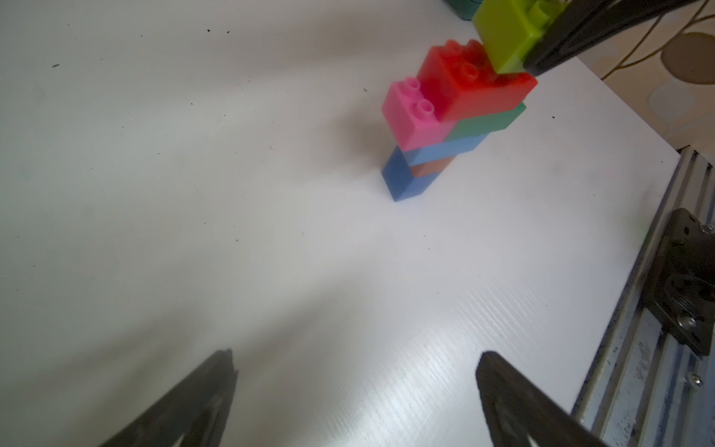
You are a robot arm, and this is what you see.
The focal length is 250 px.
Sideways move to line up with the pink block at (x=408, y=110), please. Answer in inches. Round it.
right 1 inch
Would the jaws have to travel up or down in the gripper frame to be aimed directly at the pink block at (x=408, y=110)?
up
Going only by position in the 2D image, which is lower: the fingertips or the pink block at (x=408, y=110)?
the fingertips
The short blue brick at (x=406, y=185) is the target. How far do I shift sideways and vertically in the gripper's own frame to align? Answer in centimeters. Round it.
right 4 centimeters and up 2 centimeters
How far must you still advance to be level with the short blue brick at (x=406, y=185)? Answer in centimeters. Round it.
approximately 13 centimeters
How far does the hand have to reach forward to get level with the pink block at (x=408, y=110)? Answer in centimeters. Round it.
approximately 9 centimeters
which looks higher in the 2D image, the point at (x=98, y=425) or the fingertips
the fingertips
